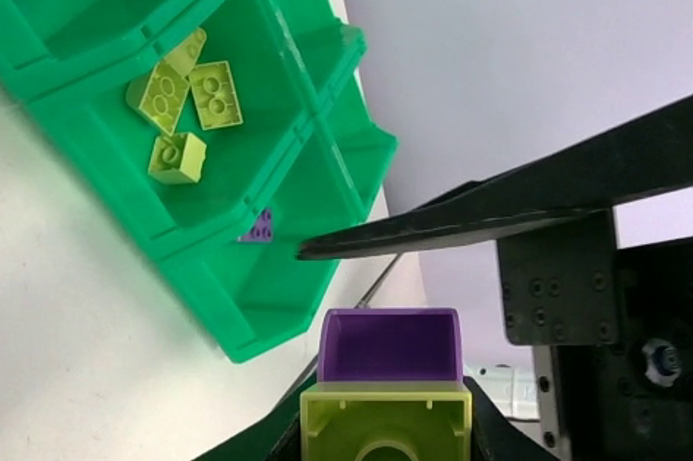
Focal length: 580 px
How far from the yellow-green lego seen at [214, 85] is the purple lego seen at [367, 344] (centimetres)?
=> 39.5
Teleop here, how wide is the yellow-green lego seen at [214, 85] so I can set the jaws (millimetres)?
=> 33
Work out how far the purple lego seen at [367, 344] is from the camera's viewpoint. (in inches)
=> 5.0
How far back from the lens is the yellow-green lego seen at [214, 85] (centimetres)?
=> 44.6
